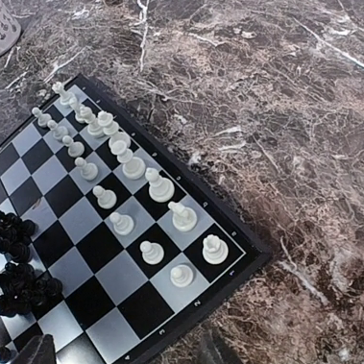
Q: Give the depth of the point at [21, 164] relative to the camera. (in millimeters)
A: 308 mm
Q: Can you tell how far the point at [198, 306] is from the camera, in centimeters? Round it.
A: 22 cm
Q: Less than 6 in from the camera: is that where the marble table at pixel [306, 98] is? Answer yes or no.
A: no
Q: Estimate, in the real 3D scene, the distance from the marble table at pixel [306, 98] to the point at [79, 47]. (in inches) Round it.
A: 11 in
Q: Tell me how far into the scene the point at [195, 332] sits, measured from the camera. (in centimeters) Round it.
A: 22 cm
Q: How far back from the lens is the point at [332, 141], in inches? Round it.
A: 10 in
